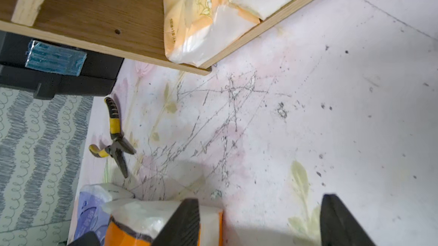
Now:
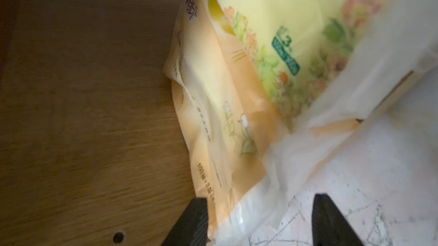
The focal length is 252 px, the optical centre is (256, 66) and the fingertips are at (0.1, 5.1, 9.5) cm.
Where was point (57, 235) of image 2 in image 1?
[87, 12]
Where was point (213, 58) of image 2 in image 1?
out of view
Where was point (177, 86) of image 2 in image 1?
out of view
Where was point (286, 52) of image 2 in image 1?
out of view
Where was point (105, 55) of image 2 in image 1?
out of view
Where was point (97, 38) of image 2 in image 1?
out of view
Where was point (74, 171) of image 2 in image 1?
out of view
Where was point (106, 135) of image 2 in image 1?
out of view
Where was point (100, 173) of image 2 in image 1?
out of view
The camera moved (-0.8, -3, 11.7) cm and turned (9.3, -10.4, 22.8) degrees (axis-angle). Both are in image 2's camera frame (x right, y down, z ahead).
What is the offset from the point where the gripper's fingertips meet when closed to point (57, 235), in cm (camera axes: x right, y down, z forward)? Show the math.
Same point in image 1: (87, 12)
Lens distortion: small, but non-square pixels can throw off triangulation
Estimated depth ≈ 11.7 cm
Right of the camera ≈ -9.3 cm
Down from the camera ≈ 7.4 cm
From the fingertips = (right, down, depth) - fingertips = (-9.3, 7.4, 11.7) - (0.1, 5.1, 9.5) = (-9.4, 2.3, 2.2) cm
Between the fingers? no
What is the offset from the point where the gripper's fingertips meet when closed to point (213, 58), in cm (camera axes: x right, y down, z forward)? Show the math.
Same point in image 1: out of view, so can't triangulate
Estimated depth ≈ 12.5 cm
Right of the camera = (x - centre x) * depth / focal length = (213 - 256) * 12.5 / 252 = -2.1 cm
Down from the camera = (y - centre y) * depth / focal length = (58 - 66) * 12.5 / 252 = -0.4 cm
From the fingertips = (right, down, depth) - fingertips = (-2.1, -0.4, 12.5) - (0.1, 5.1, 9.5) = (-2.2, -5.5, 3.0) cm
Between the fingers? no
